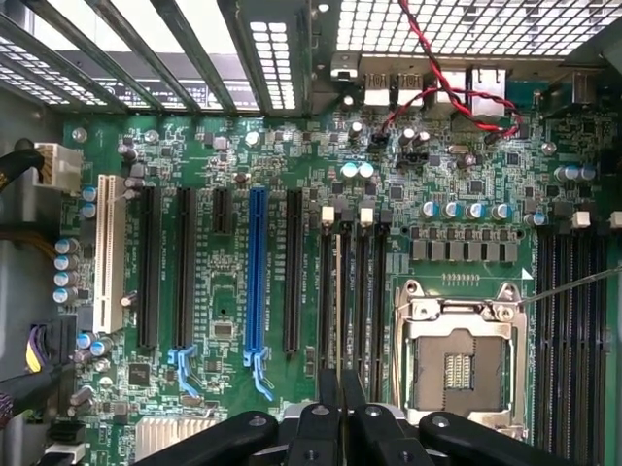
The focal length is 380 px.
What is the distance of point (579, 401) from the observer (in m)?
0.214

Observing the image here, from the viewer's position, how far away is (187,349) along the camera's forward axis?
0.695 ft

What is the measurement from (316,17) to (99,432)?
244 mm

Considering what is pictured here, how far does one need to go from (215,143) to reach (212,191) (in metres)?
0.031

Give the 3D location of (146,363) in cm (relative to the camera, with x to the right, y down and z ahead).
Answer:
(-9.4, 7.3, 21.9)

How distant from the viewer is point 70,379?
21.4 cm

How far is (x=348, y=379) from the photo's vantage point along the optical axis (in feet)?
0.420

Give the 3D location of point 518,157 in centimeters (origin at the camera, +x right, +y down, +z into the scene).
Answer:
(12.1, -4.6, 22.0)

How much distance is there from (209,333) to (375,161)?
138mm

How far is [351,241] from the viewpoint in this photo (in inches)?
8.58

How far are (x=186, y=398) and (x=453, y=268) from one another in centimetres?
17.1

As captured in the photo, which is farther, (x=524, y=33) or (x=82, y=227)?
(x=82, y=227)

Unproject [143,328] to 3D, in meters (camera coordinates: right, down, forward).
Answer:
(-0.093, 0.051, 0.213)

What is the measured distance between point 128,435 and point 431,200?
0.728ft

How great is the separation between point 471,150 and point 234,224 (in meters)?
0.144

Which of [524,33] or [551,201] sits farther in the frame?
[551,201]

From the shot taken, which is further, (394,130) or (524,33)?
(394,130)

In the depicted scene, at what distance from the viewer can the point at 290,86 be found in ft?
0.586

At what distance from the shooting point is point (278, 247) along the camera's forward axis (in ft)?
0.722

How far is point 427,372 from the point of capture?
21.7cm

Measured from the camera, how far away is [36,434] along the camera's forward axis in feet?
0.694
